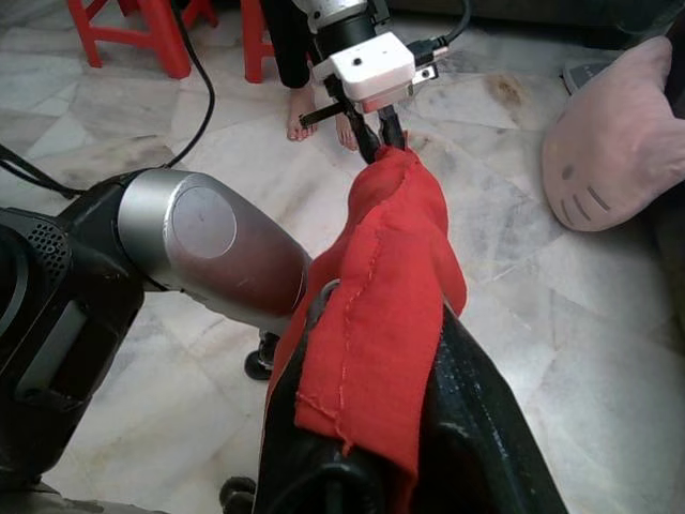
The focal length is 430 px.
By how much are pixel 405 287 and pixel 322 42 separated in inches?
12.09

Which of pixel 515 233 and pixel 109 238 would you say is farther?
pixel 515 233

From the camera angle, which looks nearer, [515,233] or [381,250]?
[381,250]

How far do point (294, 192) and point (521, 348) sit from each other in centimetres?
67.9

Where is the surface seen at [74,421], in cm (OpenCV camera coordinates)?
(-15.4, 9.8, 24.6)

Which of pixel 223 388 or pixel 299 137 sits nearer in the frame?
pixel 223 388

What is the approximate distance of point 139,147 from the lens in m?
1.25

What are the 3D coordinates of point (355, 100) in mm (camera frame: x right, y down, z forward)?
(10, -103, 291)

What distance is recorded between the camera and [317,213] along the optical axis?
1.12 metres

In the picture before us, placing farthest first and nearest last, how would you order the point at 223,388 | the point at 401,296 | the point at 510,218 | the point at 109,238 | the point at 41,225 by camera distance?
the point at 510,218 → the point at 223,388 → the point at 109,238 → the point at 41,225 → the point at 401,296

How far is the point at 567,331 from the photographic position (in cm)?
95.2

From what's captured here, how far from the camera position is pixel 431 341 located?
60 millimetres

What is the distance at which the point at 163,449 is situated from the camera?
85.9 cm

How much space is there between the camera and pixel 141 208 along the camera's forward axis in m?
0.28

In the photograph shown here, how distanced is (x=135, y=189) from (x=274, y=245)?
4.51 inches

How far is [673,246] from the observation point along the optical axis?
0.92 m

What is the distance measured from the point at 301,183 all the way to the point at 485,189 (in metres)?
0.50

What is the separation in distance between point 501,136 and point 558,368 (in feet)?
2.21

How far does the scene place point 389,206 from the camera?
0.10 m

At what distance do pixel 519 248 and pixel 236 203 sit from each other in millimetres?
895

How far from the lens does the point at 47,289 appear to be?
21.8 cm

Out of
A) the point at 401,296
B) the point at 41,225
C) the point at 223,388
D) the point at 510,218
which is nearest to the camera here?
the point at 401,296

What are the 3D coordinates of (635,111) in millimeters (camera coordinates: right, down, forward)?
(636, -300, 918)
